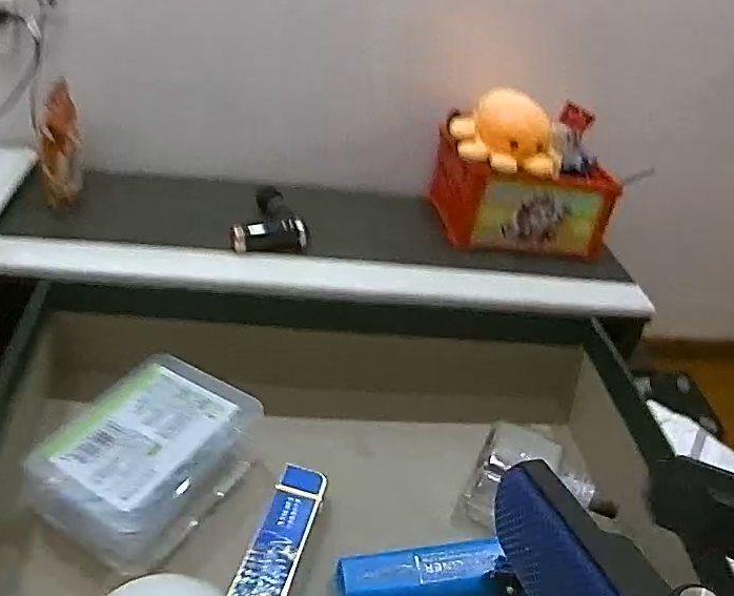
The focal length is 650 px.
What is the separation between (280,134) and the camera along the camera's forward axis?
48.22 inches

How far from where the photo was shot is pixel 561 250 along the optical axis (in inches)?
48.23

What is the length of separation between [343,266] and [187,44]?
1.652 ft

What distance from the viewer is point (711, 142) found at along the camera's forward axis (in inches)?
55.52

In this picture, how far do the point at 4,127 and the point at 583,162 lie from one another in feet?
3.772

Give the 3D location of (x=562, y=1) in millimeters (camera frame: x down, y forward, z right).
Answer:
(-578, 1171, 418)

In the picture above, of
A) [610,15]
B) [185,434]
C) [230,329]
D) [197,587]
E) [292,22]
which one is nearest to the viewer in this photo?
[197,587]

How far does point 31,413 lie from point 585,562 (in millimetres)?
239

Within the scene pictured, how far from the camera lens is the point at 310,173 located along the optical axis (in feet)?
4.206

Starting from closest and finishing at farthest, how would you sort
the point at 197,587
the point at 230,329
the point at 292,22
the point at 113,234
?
1. the point at 197,587
2. the point at 230,329
3. the point at 113,234
4. the point at 292,22

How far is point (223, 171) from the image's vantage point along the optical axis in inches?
49.07

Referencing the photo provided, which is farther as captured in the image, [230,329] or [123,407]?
[230,329]

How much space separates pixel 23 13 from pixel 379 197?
0.782 m

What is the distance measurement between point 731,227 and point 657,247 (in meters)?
0.260

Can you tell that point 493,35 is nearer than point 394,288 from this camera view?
No

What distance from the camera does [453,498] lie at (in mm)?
288

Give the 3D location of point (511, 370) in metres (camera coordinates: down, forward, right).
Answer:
(0.038, 0.336, 0.077)

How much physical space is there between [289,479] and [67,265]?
77.9cm

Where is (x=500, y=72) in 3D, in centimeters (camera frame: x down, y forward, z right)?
(-44.4, 123.5, 28.2)

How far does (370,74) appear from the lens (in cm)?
119.3

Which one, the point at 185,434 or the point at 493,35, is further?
the point at 493,35

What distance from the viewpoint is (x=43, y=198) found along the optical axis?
3.481 feet

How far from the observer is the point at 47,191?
3.394ft
